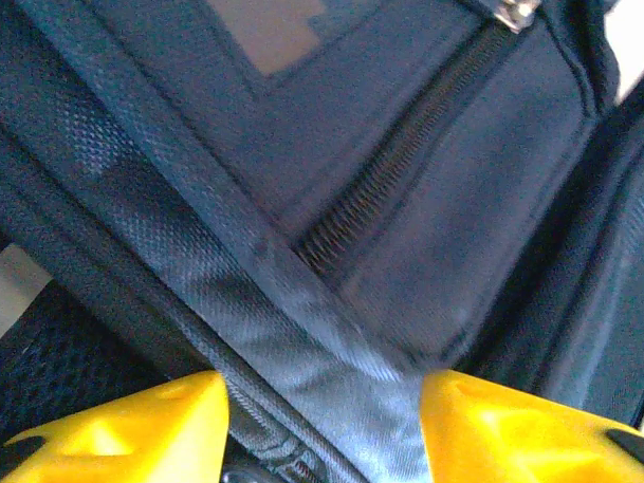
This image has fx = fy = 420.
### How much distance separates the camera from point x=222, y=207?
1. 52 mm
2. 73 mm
2

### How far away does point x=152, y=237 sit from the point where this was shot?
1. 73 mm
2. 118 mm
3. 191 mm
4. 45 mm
1

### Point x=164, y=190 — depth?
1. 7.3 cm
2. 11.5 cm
1

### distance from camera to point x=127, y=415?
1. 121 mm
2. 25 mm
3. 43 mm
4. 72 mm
4

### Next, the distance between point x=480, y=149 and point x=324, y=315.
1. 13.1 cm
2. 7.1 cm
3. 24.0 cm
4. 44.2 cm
2

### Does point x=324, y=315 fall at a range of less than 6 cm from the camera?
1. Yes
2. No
2

